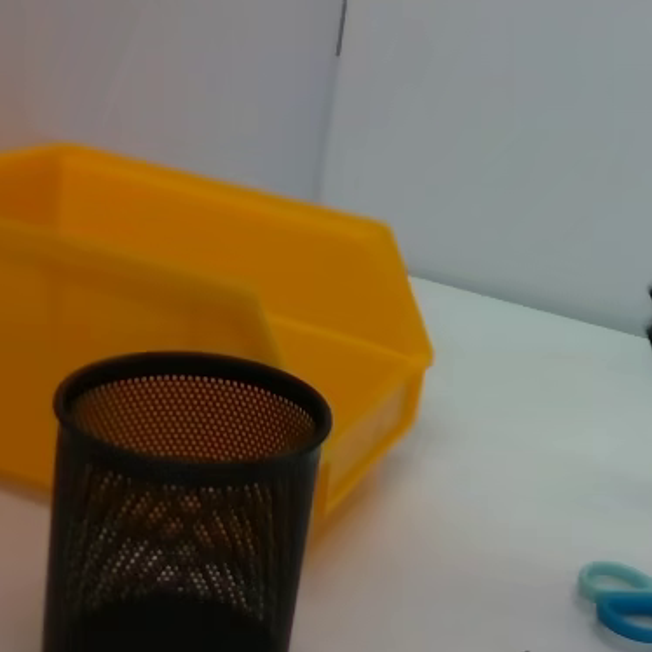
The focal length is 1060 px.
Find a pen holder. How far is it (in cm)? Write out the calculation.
Location: (175, 544)
Endpoints: (48, 542), (303, 556)
Span in pixels = √((303 − 48)² + (556 − 542)²) = 255 px
Actual span ≈ 7.6 cm
Distance from the camera = focal length × actual span ÷ span in pixels = 1060 × 7.6 ÷ 255 = 31.6 cm
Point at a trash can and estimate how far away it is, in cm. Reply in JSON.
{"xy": [149, 326], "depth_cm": 41.1}
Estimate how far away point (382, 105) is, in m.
0.853
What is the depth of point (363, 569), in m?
0.446
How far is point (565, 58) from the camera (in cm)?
79.9
